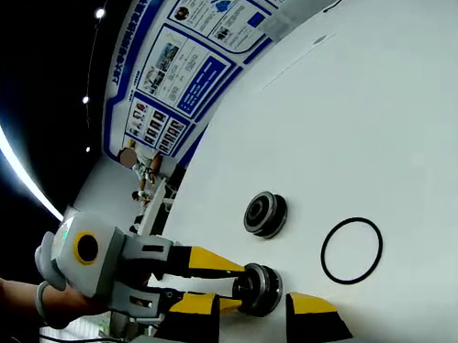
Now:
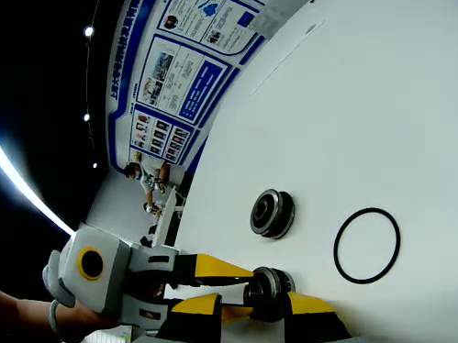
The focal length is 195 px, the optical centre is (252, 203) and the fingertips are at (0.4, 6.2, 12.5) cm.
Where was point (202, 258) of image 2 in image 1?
[196, 250]
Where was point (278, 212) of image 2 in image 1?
[272, 213]
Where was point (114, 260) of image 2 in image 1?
[108, 246]
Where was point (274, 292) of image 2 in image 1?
[263, 288]
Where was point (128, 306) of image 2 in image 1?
[118, 293]
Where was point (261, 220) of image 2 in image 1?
[254, 220]
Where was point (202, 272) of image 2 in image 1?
[195, 264]
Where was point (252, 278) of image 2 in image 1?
[243, 273]
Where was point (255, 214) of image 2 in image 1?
[249, 213]
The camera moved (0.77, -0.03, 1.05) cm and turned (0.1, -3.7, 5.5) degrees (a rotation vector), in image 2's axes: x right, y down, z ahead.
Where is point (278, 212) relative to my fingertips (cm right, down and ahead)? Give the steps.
Match in image 1: (272, 213)
Lens distortion: small
With the camera's turn undone = (272, 213) rotated by (-0.1, 3.7, -5.5) degrees = (286, 211)
Disparity in x = 286 - 278 = 8 px, too small to triangulate
Depth by eye ≈ 15.2 cm
Right of the camera = (x - centre x) × depth / focal length = (278 - 252) × 15.2 / 195 = 2.0 cm
Down from the camera = (y - centre y) × depth / focal length = (212 - 203) × 15.2 / 195 = 0.7 cm
Offset = (right, down, depth) - fingertips = (2.0, 0.7, 15.2) - (0.4, 6.2, 12.5) = (1.6, -5.5, 2.7) cm
Would closing now pinch that exact spot? no
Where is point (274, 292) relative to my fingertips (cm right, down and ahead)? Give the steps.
Match in image 1: (263, 288)
Lens distortion: too large to triangulate
Depth by eye ≈ 11.9 cm
Right of the camera ≈ 1.5 cm
Down from the camera ≈ 5.9 cm
Offset = (right, down, depth) - fingertips = (1.5, 5.9, 11.9) - (0.4, 6.2, 12.5) = (1.1, -0.3, -0.6) cm
Would closing now pinch that exact spot? yes
